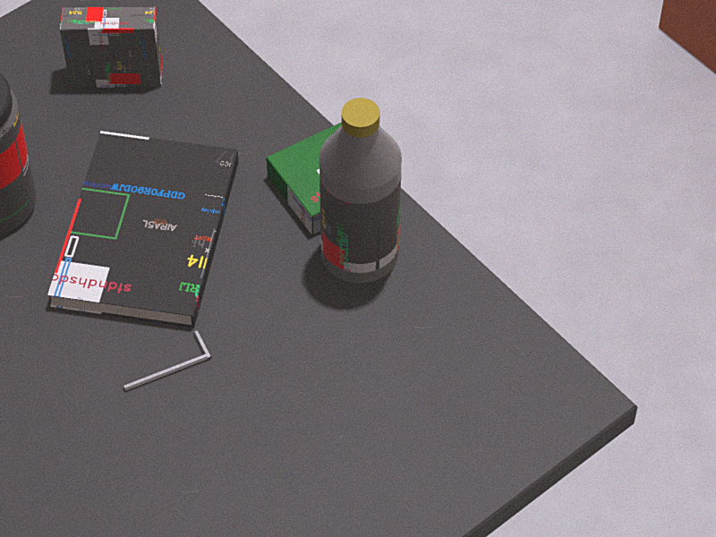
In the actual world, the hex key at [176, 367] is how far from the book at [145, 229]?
roughly 0.14 m

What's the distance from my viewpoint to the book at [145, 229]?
Around 1.67 m.

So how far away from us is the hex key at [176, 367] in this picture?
1.60 m, roughly.

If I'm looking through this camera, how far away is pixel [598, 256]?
It's 2.54 m away.

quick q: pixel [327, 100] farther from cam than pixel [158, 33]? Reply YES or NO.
YES.

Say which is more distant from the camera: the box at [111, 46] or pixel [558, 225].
Looks like pixel [558, 225].

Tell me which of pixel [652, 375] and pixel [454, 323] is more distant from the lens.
Pixel [652, 375] is the farther one.

